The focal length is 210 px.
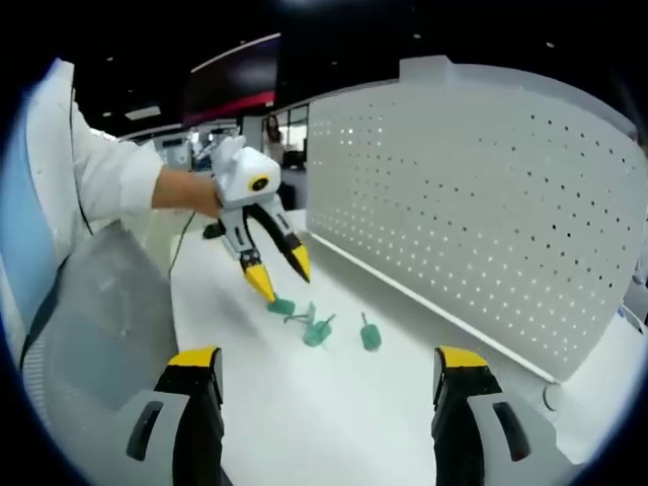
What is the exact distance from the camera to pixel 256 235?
0.597 meters

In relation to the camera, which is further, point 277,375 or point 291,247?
point 291,247

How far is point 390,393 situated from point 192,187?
1.247ft

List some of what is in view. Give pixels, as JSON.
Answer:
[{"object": "white sleeve", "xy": [107, 177]}]

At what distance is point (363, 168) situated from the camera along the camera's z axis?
15.43 inches

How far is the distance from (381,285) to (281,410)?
292mm

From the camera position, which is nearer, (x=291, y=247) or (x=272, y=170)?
(x=272, y=170)

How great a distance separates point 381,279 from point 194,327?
351 millimetres

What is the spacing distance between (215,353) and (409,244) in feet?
1.093

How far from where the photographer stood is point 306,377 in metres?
0.222

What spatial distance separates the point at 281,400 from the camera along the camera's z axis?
18.9 centimetres

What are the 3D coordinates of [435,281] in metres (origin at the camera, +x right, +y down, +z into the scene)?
(0.179, 0.053, 0.322)

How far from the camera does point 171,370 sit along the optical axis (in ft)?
0.222

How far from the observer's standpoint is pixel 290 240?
27.9cm

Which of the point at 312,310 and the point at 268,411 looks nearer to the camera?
the point at 268,411

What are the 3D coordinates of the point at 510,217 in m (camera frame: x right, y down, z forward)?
(0.236, -0.042, 0.200)

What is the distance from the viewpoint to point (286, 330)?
0.289 metres

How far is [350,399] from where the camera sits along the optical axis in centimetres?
19.5
